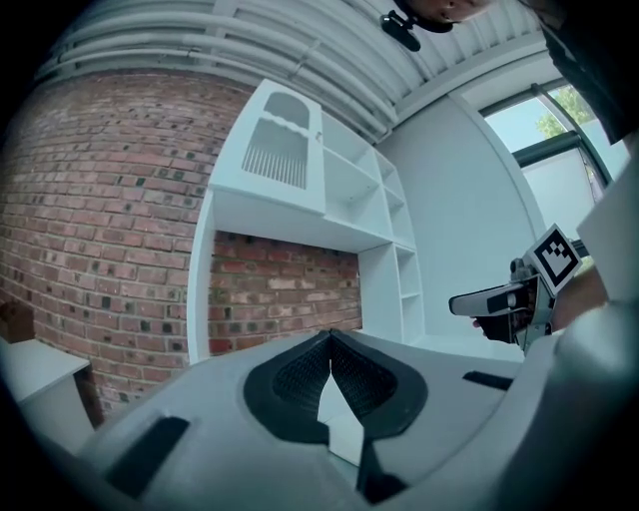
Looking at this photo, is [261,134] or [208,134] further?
[208,134]

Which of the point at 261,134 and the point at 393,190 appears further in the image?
the point at 393,190

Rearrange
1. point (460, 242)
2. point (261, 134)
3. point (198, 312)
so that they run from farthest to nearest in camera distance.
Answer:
point (460, 242) > point (261, 134) > point (198, 312)

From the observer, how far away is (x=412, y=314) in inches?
30.33

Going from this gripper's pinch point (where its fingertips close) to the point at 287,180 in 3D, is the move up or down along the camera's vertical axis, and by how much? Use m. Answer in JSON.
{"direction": "up", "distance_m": 0.252}

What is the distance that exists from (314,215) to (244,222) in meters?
0.22

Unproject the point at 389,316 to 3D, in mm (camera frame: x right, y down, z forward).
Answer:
(303, 282, 628)

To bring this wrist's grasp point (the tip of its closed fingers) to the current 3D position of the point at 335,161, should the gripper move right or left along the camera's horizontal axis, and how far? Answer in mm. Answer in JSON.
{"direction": "right", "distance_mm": 46}

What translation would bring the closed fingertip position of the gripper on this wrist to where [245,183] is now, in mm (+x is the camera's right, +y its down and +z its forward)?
(-181, -213, 184)

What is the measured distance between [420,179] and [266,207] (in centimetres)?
131.2

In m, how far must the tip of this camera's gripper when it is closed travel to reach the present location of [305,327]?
0.60

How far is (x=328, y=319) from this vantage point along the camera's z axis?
0.72m

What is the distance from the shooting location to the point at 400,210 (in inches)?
35.83

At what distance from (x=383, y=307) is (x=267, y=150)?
2.494ft

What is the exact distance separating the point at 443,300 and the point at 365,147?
1132 millimetres

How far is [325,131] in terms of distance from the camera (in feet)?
2.25

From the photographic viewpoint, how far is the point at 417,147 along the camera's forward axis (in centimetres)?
109.1

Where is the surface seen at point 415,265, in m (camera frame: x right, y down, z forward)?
(0.542, 0.063, 0.804)

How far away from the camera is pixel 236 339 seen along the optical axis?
0.47 meters

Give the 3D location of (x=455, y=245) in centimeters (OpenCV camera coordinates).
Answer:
(90.0, -7.0, 83.2)

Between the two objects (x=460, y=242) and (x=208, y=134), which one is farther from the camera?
(x=460, y=242)

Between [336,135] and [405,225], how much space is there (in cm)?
67.9

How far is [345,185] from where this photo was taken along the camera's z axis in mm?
731

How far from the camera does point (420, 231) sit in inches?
41.32

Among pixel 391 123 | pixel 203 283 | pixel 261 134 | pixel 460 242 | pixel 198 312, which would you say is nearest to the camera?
pixel 198 312

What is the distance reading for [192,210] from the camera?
46.3cm

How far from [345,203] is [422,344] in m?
0.88
